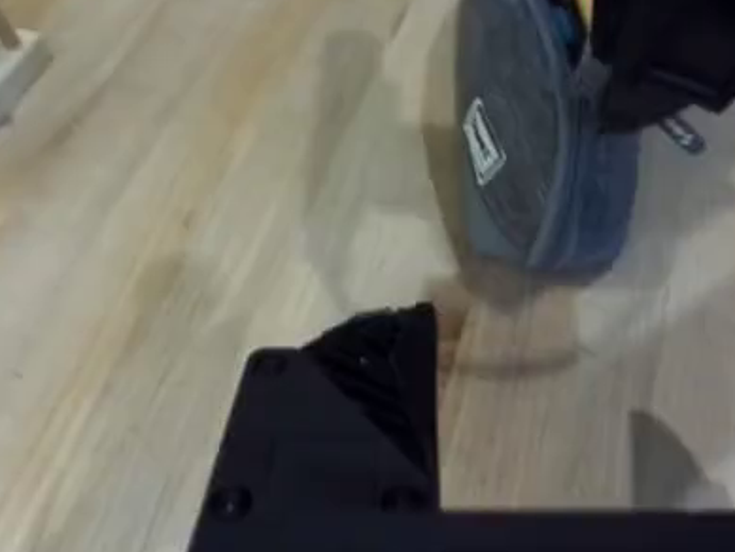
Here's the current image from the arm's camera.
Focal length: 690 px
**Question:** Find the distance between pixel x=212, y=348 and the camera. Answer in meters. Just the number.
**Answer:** 0.319

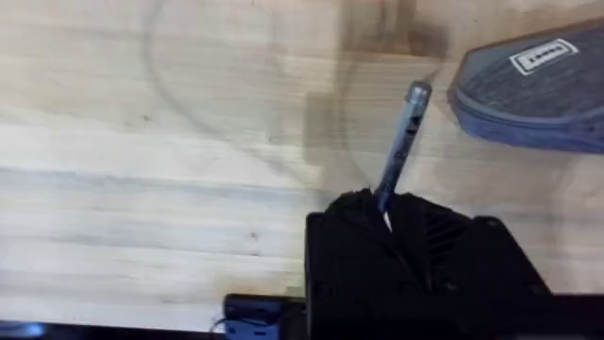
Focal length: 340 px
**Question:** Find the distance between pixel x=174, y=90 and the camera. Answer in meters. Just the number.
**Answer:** 0.315

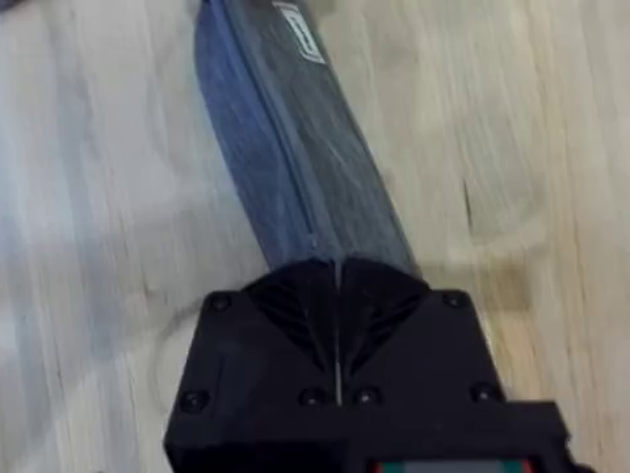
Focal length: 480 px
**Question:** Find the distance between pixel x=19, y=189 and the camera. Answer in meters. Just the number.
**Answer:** 0.314

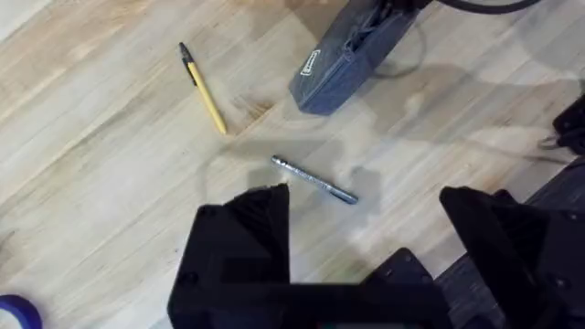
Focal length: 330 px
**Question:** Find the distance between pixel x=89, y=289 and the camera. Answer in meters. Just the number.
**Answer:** 0.484

